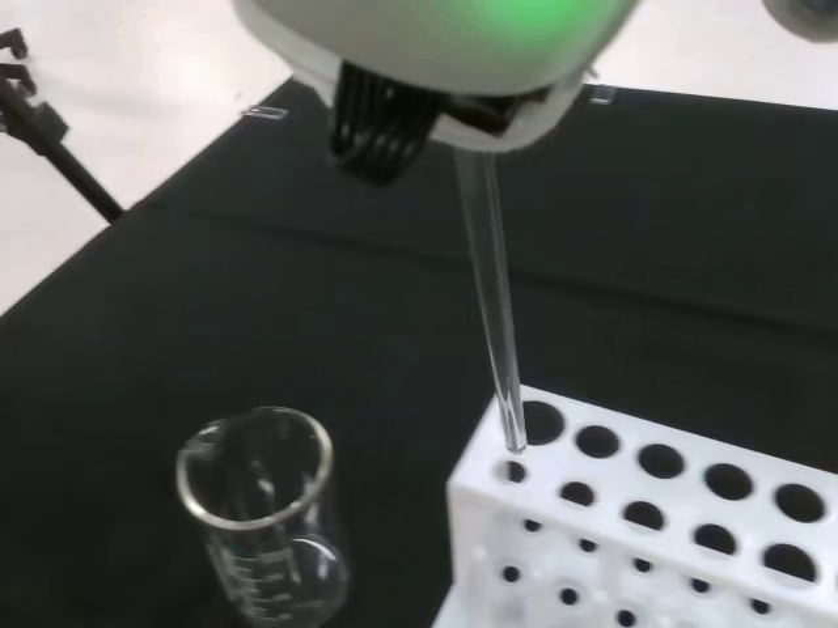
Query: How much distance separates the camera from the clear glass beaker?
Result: 0.403 metres.
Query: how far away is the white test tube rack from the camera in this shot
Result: 0.344 metres.
